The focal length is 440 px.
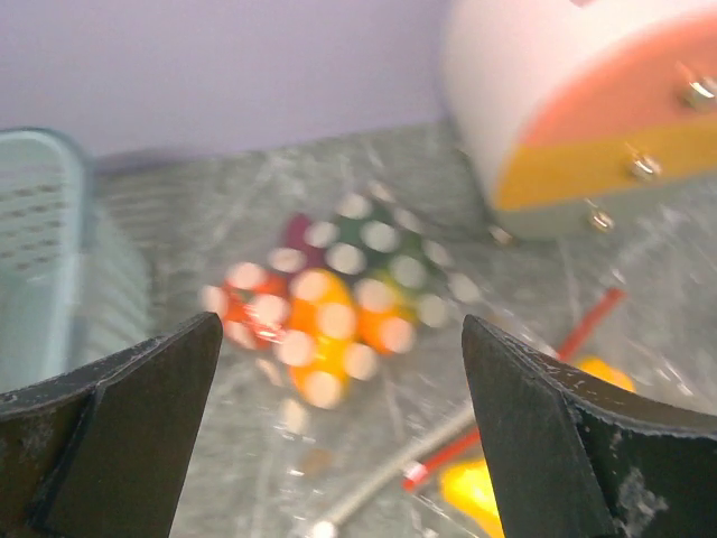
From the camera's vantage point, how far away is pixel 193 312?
460mm

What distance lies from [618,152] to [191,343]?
1.153ft

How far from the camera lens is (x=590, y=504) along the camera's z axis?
0.223 feet

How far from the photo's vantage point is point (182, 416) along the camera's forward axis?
112 millimetres

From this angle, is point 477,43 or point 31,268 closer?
point 477,43

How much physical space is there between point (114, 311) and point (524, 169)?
0.35m

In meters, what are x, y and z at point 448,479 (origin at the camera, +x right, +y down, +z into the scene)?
(0.071, 0.162, 0.341)

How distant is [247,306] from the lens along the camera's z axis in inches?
14.93

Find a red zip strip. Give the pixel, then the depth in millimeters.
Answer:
[452, 451], 371 millimeters

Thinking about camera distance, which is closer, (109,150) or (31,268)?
(31,268)

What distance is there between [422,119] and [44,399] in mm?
549

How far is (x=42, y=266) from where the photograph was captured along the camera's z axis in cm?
46.7

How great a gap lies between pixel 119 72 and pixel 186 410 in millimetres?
440

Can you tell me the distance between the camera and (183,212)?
20.45 inches

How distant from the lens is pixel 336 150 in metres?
0.55

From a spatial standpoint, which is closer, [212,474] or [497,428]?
[497,428]

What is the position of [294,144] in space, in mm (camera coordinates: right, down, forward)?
(-81, -163, 558)

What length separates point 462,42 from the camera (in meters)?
0.38
